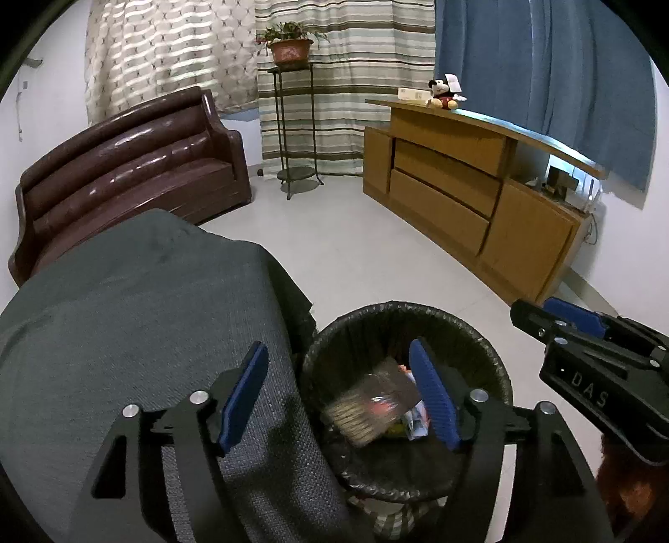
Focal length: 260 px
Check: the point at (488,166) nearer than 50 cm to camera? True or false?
false
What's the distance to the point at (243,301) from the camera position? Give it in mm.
Estimated at 196 mm.
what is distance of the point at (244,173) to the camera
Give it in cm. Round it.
It's 151 cm away.
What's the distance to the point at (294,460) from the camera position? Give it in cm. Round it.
I'd estimate 11 cm.
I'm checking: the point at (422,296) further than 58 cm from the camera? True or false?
true
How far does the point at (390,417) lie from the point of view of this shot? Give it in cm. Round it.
The point at (390,417) sits about 27 cm away.
